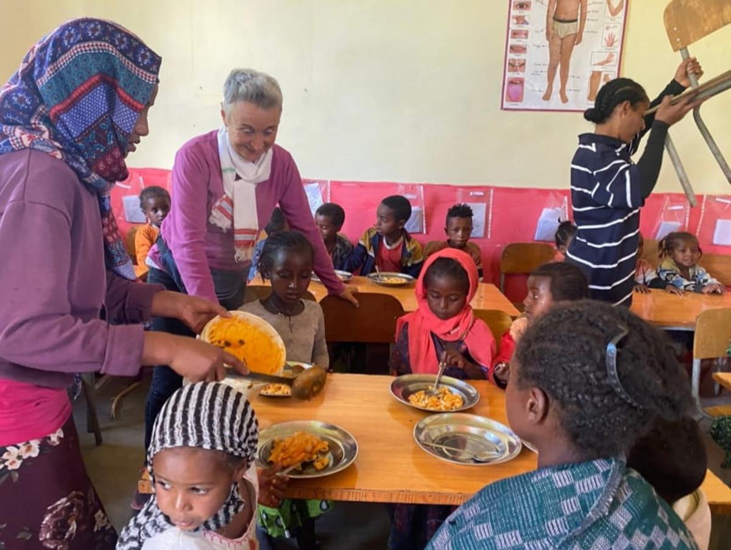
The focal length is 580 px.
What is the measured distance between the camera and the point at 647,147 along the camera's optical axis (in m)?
2.67

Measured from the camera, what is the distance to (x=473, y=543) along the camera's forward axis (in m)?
0.99

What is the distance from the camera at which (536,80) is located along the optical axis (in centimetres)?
447

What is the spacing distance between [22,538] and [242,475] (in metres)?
0.47

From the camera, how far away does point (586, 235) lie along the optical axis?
9.24ft

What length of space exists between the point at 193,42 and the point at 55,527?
409cm

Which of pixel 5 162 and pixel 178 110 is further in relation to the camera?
pixel 178 110

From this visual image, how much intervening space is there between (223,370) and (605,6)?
426cm

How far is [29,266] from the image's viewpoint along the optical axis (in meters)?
1.11

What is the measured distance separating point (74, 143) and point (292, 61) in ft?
11.7

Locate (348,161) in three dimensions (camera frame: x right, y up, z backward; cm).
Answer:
(-14, 93, -472)

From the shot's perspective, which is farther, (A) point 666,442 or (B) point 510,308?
(B) point 510,308

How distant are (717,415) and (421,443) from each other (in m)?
2.01

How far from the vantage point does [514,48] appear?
441cm

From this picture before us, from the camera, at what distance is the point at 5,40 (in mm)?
4348

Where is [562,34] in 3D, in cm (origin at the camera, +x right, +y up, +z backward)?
(148, 181, -435)

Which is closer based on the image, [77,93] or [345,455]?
[77,93]

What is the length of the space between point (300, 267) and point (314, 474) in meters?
1.24

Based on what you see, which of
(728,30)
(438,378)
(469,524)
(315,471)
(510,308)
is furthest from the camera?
(728,30)

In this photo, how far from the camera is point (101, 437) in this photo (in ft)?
11.3

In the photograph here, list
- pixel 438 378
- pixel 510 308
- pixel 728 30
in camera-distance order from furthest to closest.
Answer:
pixel 728 30
pixel 510 308
pixel 438 378

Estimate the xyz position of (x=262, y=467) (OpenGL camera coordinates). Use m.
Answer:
(-0.27, -0.51, -1.52)

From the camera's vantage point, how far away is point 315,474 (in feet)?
4.82
